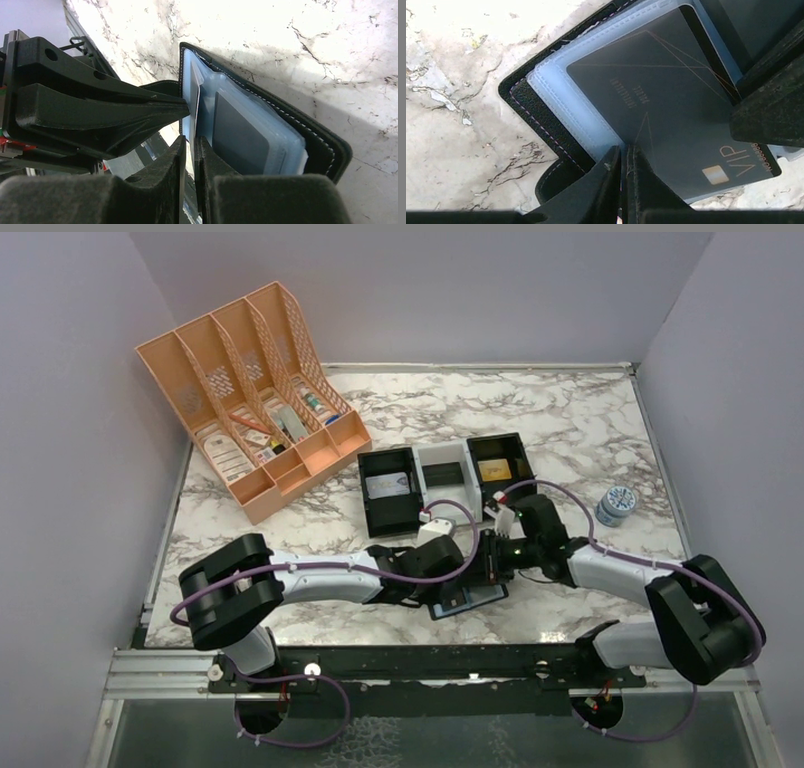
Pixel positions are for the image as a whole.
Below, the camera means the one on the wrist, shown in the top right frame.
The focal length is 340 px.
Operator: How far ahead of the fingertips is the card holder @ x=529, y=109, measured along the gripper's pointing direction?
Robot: 0.8 cm
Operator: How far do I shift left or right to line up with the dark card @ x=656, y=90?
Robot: right: 1.4 cm
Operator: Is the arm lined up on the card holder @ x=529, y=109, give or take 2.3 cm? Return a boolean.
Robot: false
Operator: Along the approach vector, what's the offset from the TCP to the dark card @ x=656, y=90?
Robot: 1.2 cm
